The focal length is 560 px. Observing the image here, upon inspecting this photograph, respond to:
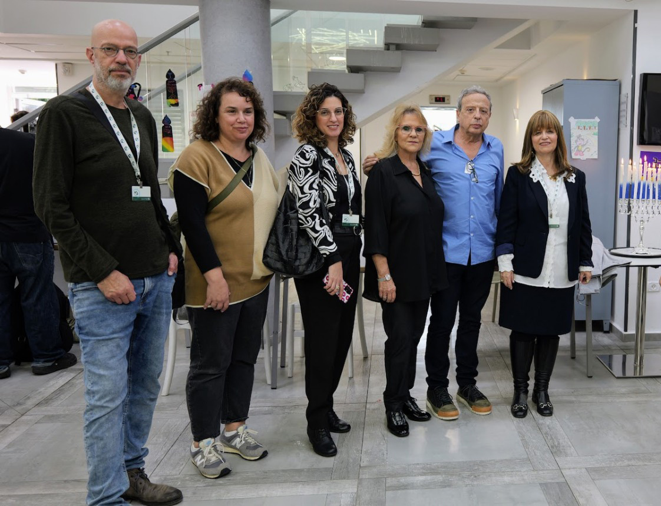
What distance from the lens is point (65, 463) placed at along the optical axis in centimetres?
255

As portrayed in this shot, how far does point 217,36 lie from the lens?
3.84 m

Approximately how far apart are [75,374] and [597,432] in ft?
10.4

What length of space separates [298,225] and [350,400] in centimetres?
131

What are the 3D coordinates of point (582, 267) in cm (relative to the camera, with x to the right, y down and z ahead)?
(128, 7, 286)

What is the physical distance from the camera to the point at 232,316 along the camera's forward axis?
2.26 meters

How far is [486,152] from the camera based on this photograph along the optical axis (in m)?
2.80

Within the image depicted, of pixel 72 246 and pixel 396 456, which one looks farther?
pixel 396 456

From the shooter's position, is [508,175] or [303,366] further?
[303,366]

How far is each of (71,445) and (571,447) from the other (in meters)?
2.37

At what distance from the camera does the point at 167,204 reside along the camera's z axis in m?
4.47

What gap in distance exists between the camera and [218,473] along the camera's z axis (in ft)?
7.72

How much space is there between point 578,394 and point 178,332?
10.3 ft

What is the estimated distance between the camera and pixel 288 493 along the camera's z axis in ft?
7.39

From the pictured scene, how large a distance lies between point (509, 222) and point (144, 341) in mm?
1794

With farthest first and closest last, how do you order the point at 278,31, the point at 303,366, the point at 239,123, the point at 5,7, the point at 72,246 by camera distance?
the point at 5,7, the point at 278,31, the point at 303,366, the point at 239,123, the point at 72,246

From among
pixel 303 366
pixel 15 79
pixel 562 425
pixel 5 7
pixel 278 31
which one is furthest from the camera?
pixel 15 79

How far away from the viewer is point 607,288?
173 inches

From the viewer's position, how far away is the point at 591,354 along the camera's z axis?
3494mm

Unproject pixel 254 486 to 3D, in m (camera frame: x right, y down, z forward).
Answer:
(-0.31, 0.96, 2.31)

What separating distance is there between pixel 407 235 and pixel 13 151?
9.03 ft

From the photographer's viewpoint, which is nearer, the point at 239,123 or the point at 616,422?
the point at 239,123

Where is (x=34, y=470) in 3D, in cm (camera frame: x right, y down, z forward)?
(-131, 97, 249)
